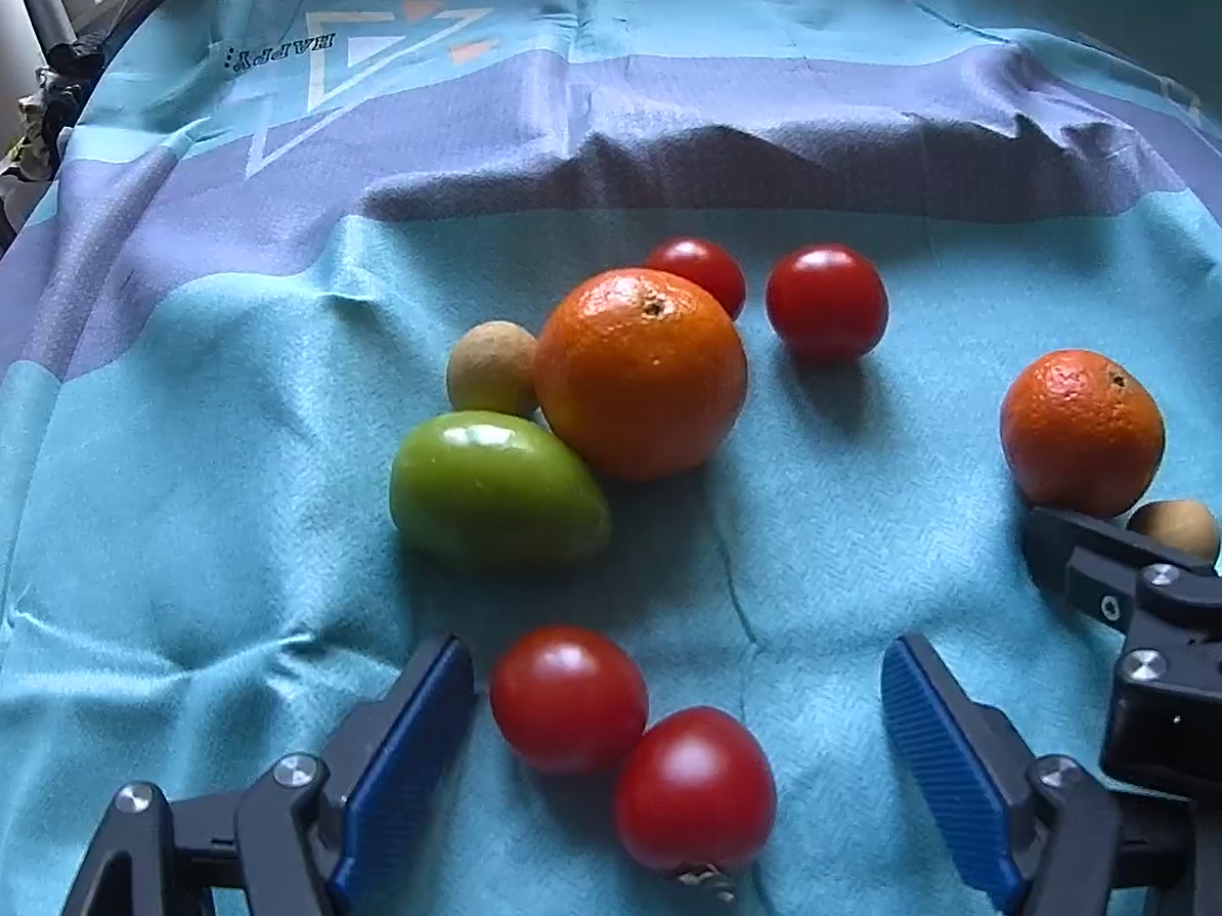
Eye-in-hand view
width of the orange at (639, 365)? (in millimeters) A rough figure will do. approximately 43 mm
Depth estimate for the orange at (639, 365), please. (in millimeters) A rough figure will do. approximately 116 mm
The small tan fruit at (490, 361) or the green fruit at (490, 490), farther from camera? the small tan fruit
